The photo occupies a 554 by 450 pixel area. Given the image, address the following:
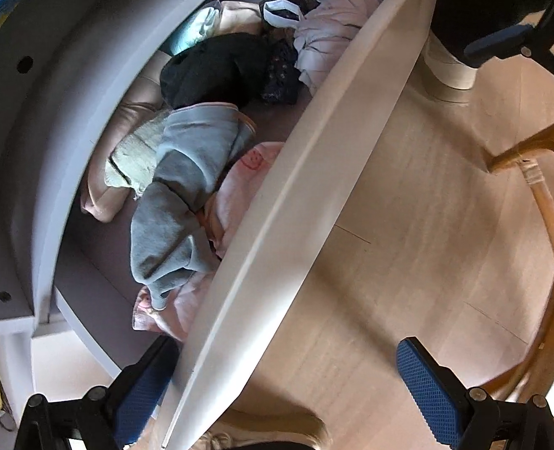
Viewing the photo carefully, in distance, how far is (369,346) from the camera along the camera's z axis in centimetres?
31.3

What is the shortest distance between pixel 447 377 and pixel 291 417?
0.365 m

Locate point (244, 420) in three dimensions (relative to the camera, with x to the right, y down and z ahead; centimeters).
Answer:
(-5.7, 31.0, 32.4)

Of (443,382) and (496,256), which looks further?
(496,256)

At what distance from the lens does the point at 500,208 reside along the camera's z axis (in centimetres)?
29.0

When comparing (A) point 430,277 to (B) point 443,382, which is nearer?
(B) point 443,382

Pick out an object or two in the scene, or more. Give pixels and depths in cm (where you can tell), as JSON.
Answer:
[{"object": "pink garment", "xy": [239, 187]}, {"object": "beige shoe", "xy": [265, 427], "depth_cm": 30.6}, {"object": "black garment", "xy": [214, 69]}, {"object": "grey sweatshirt", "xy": [180, 204]}]

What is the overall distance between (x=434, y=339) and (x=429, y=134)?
1.007ft

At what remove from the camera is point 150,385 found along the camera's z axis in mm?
71

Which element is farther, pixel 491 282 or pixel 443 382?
pixel 491 282

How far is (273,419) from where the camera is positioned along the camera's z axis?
1.075ft

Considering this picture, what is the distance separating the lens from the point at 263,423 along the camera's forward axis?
1.037 feet

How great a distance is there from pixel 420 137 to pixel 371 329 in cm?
29.4

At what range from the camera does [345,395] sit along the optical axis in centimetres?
31.0

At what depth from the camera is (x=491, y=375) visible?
0.257 meters

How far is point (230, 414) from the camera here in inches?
13.45

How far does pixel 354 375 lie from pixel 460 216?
280 millimetres

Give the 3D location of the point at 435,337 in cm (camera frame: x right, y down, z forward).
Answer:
(22.6, 15.3, 29.2)
